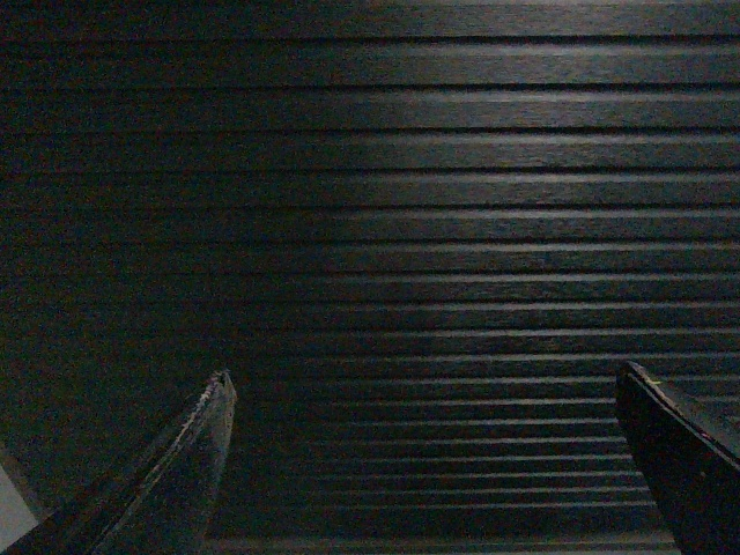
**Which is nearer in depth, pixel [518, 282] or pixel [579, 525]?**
It looks like pixel [518, 282] is nearer.

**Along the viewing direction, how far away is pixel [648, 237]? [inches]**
About 11.2 in.

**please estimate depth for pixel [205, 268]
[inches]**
It's about 11.5 in away.

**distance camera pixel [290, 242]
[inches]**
Maybe 11.2 in.

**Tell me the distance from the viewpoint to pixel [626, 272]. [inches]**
Somewhere near 11.7 in.

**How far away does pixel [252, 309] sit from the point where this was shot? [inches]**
Its depth is about 12.1 in.

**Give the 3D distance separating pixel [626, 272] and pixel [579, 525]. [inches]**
About 10.3 in.

